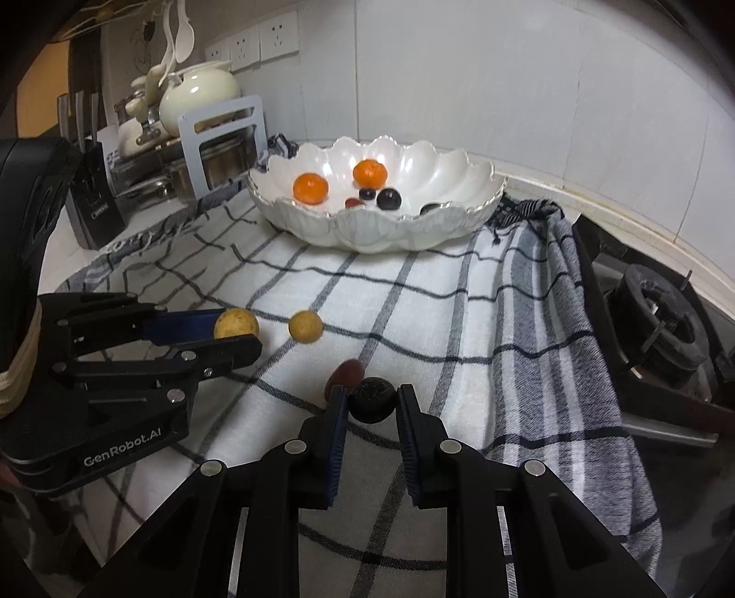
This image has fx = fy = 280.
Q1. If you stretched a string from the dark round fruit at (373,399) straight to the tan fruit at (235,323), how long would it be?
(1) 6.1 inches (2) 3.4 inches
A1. (2) 3.4 inches

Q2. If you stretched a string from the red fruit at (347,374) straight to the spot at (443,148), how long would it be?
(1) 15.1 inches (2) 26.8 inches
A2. (1) 15.1 inches

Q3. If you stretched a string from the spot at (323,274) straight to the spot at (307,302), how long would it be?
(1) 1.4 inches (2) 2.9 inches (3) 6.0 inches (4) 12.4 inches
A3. (1) 1.4 inches

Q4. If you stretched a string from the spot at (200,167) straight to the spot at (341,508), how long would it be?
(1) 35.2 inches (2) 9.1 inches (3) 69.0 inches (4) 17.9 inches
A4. (4) 17.9 inches

